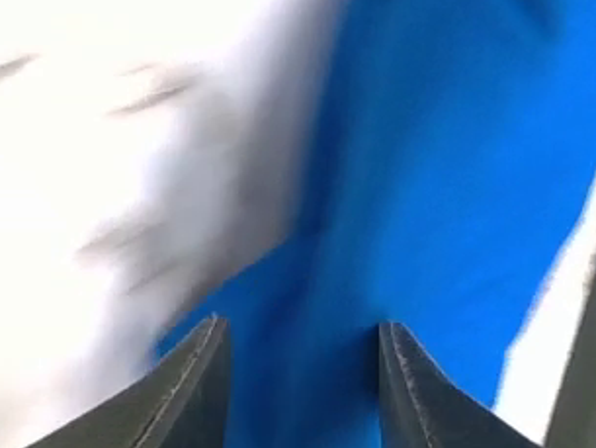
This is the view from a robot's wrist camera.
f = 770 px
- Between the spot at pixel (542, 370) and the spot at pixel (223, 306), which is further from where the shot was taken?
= spot at pixel (542, 370)
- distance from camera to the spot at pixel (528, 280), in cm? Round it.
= 18
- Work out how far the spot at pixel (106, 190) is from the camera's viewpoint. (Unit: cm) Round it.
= 17
